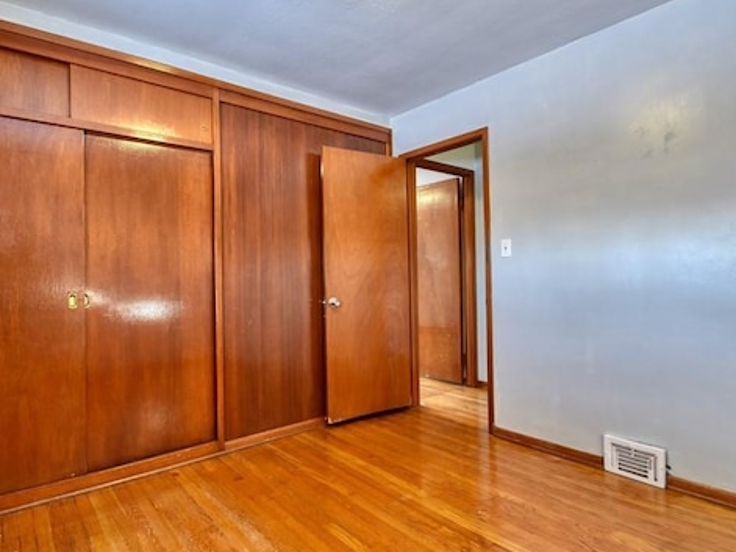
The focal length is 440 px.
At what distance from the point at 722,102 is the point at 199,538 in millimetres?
3053

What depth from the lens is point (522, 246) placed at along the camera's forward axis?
113 inches

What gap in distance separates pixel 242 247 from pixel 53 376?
123cm

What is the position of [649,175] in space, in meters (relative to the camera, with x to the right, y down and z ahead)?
(1.47, -0.52, 2.31)

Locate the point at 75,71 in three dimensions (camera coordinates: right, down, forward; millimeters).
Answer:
(-1532, -1073, 2265)

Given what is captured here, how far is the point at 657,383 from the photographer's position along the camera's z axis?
7.58 ft

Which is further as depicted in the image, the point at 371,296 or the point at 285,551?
the point at 371,296

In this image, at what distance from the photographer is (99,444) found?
235 centimetres

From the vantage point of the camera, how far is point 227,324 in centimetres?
280

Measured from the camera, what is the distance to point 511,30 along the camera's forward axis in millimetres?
2422

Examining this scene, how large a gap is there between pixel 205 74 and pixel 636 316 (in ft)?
9.40

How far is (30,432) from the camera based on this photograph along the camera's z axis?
2.15 meters

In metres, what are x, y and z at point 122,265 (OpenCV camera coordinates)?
(-1.36, -0.06, 2.42)

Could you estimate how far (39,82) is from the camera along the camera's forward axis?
7.15 feet

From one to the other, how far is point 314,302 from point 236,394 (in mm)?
838

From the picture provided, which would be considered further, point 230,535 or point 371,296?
point 371,296

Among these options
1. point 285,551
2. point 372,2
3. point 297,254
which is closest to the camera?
point 285,551

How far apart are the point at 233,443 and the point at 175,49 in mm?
2422

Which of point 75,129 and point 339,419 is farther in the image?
point 339,419

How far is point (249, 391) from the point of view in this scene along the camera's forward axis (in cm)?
291

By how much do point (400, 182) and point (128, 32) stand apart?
2102 mm

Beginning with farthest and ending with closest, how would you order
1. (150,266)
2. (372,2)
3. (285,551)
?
1. (150,266)
2. (372,2)
3. (285,551)

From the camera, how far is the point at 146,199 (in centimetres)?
250
